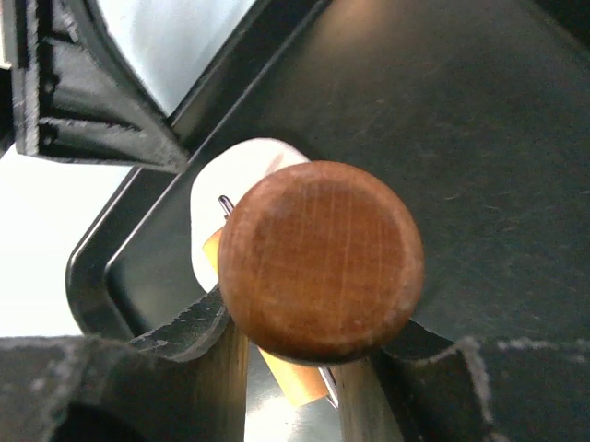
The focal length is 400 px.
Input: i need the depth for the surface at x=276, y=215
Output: 0.076 m.
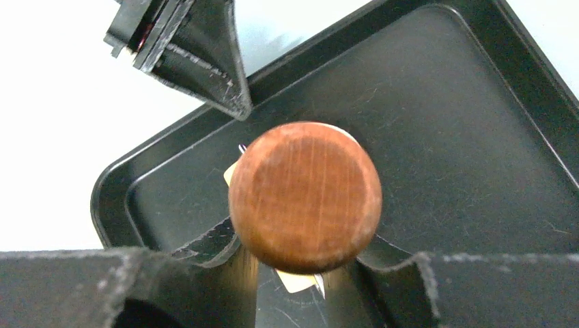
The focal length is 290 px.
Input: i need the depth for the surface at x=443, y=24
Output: 0.224 m.
